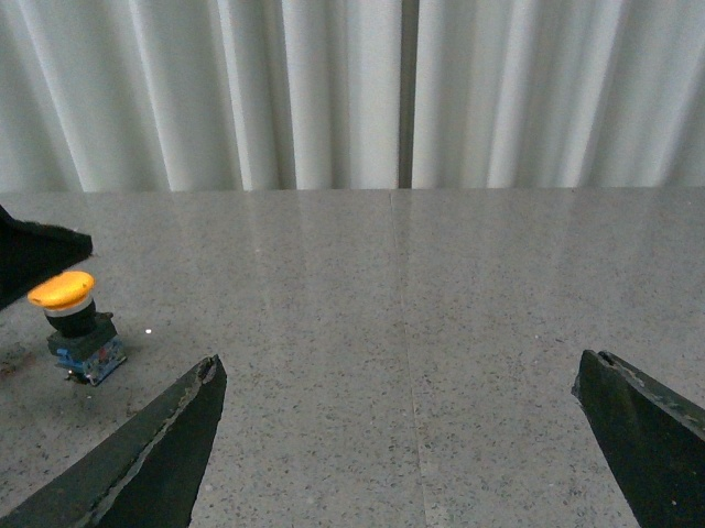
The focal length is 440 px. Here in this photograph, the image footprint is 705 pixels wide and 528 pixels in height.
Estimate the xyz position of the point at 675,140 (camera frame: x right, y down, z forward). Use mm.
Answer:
(473, -189, 636)

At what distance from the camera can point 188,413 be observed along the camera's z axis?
0.265ft

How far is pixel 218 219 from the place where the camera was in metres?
0.575

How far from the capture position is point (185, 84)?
2.030 ft

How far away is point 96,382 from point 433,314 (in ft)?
0.890

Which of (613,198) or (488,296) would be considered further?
(613,198)

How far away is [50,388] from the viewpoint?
31.5 centimetres

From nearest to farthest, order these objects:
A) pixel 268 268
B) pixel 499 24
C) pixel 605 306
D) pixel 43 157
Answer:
pixel 605 306, pixel 268 268, pixel 499 24, pixel 43 157

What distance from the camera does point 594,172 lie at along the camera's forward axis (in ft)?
2.245

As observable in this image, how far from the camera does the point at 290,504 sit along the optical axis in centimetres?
23.9

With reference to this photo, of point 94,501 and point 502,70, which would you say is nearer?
point 94,501

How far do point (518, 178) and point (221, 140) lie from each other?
0.467 meters

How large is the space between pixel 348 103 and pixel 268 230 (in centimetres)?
23.3

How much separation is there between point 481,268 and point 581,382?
367mm

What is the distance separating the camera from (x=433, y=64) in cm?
58.1

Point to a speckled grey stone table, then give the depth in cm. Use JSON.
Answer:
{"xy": [495, 330], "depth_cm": 36.8}

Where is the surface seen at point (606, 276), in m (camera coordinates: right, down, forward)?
(0.256, 0.008, 0.440)

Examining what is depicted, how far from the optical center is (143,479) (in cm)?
6.8
